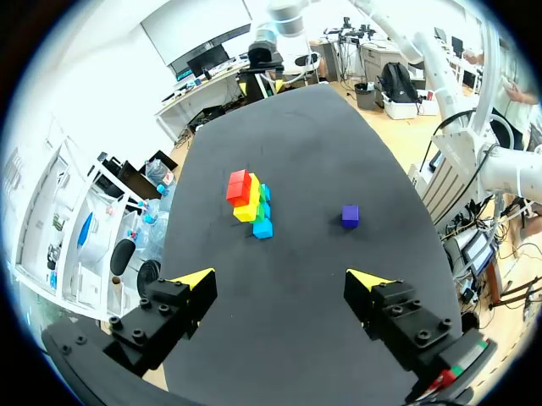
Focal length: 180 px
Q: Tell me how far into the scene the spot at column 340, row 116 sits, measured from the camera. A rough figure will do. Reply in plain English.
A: About 0.51m.
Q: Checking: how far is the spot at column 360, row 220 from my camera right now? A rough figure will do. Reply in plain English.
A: Approximately 0.32m.
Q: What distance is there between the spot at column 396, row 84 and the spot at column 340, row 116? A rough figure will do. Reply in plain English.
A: Just about 1.50m.
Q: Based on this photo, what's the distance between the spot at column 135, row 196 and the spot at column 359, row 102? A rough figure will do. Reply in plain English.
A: I'd say 2.55m.
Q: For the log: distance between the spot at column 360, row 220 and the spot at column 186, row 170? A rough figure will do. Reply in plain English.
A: Around 0.61m.
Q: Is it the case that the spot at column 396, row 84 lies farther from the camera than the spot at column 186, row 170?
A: yes
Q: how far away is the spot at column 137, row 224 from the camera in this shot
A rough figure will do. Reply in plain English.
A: Depth: 1.21m.
